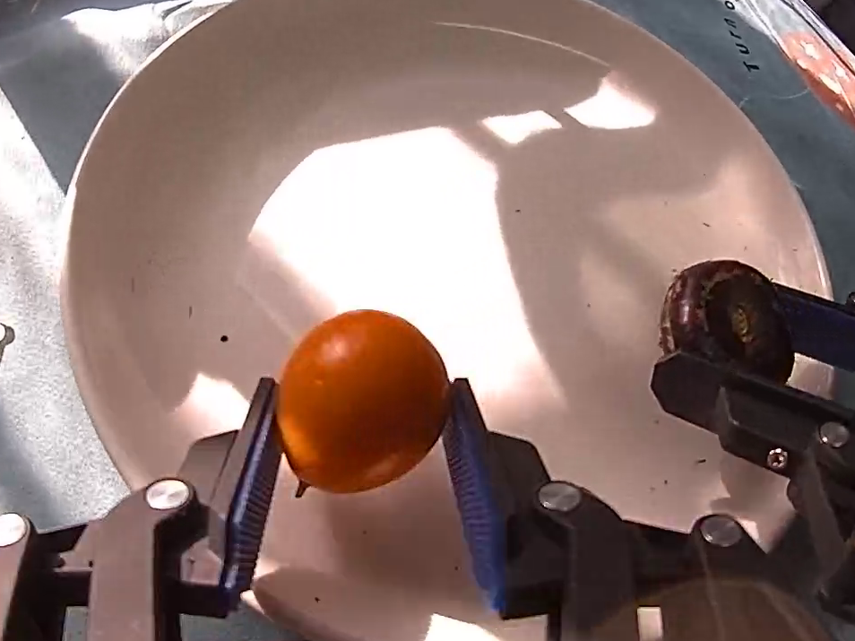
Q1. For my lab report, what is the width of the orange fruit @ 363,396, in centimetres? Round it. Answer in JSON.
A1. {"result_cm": 4}

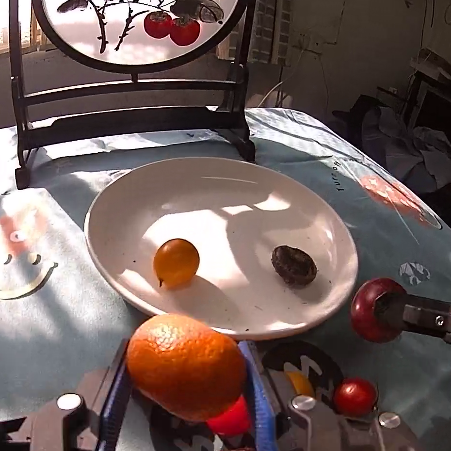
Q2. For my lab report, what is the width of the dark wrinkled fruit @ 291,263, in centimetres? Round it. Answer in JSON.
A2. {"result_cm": 4}

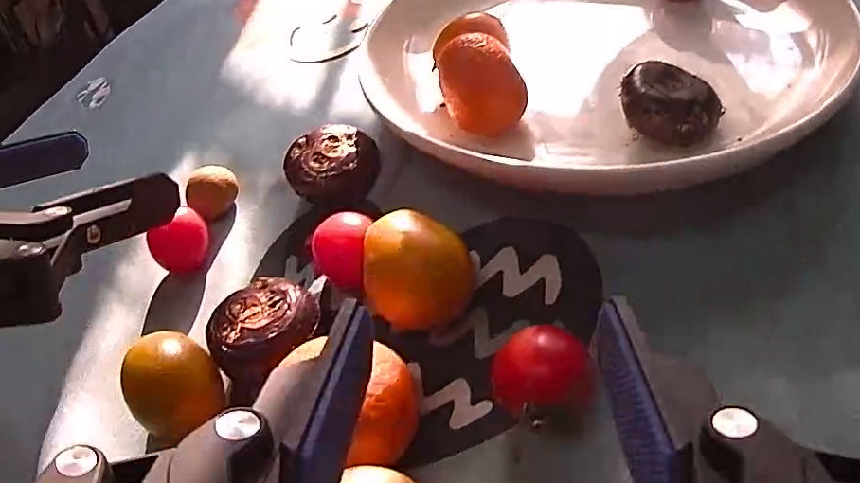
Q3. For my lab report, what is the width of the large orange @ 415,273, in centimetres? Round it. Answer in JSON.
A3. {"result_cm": 4}

